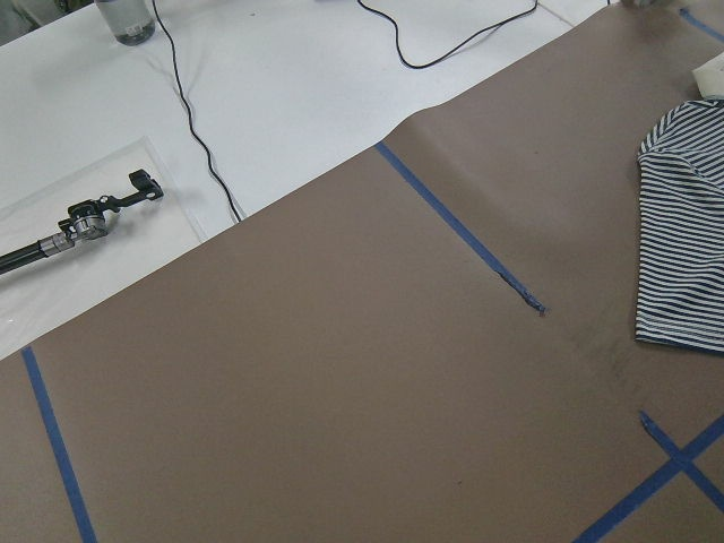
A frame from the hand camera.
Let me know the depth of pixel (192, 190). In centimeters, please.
Roughly 70.4 centimeters.

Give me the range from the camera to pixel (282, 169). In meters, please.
Roughly 0.708 meters.

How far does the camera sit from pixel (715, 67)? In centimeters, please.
Approximately 55.4 centimeters.

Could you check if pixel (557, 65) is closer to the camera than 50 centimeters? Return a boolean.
False

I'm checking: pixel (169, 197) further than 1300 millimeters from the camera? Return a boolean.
False

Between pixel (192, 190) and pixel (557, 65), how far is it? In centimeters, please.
That's roughly 47.8 centimeters.

